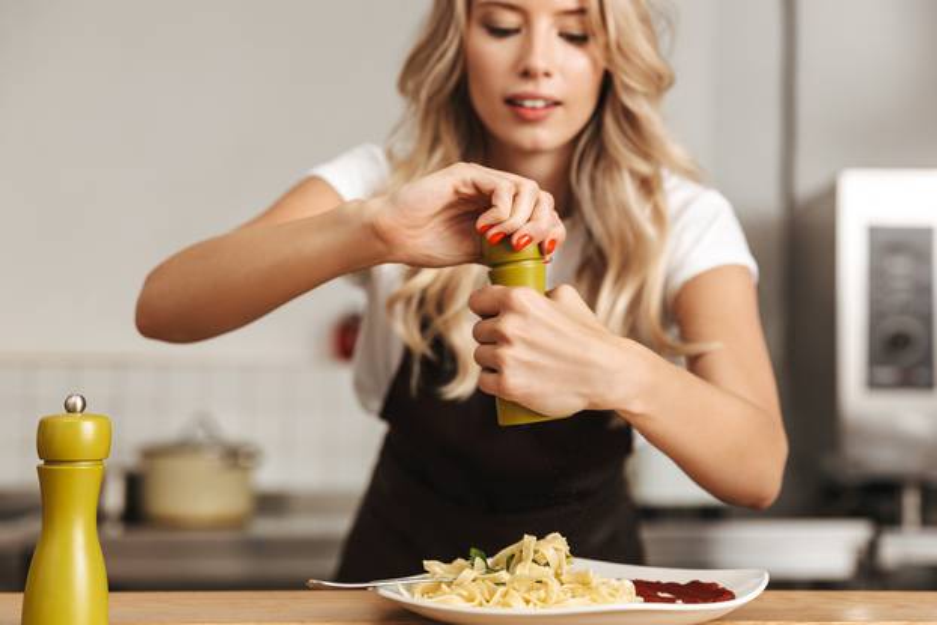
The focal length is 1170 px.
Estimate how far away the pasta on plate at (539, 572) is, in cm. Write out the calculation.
Edges: (410, 593), (632, 582)
Actual size ≈ 19.6 cm
Size in the image = √((632 − 410)² + (593 − 582)²) = 222 px
Depth = focal length × actual size / size in the image = 1170 × 19.6 / 222 = 103.3 cm
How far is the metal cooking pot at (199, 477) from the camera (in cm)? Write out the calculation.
Edges: (137, 464), (259, 464)
Actual size ≈ 28.8 cm
Size in the image = 259 − 137 = 122 px
Depth = focal length × actual size / size in the image = 1170 × 28.8 / 122 = 276.2 cm
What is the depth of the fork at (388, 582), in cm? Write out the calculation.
Edges: (307, 585), (451, 579)
Actual size ≈ 13.7 cm
Size in the image = √((451 − 307)² + (585 − 579)²) = 144 px
Depth = focal length × actual size / size in the image = 1170 × 13.7 / 144 = 111.3 cm
